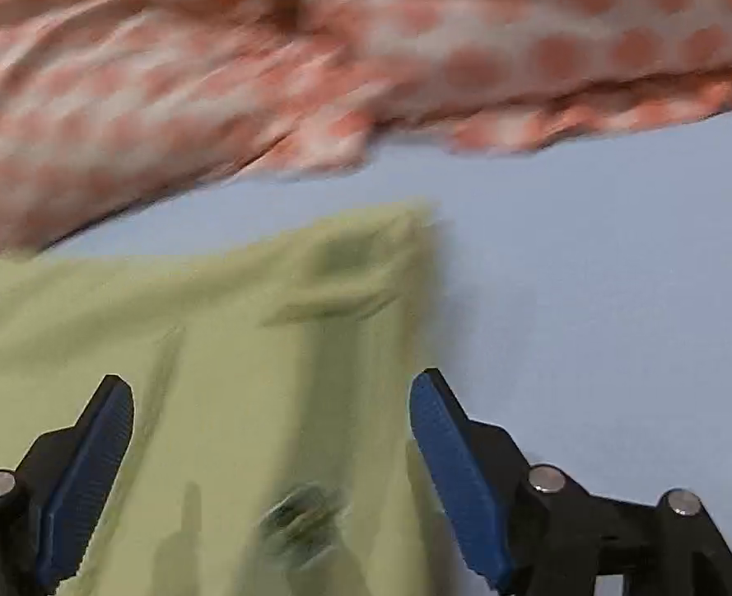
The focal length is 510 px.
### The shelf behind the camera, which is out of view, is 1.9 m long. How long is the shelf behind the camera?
1.9 m

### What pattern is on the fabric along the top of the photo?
Reddish dots on a pale background

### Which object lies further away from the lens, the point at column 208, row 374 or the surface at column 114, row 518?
the point at column 208, row 374

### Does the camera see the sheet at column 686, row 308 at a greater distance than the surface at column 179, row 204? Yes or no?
no

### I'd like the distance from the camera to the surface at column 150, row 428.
18.5 cm

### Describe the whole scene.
A yellow-green piece of fabric lies on a pale blue surface, with a crumpled pink and white fabric along the top. Two gripper fingers with blue pads reach in from the bottom, one on each side. The picture is somewhat blurry.

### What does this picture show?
It shows a gripper's two fingers over a yellow-green fabric on a pale blue surface, with another fabric lying beyond it.

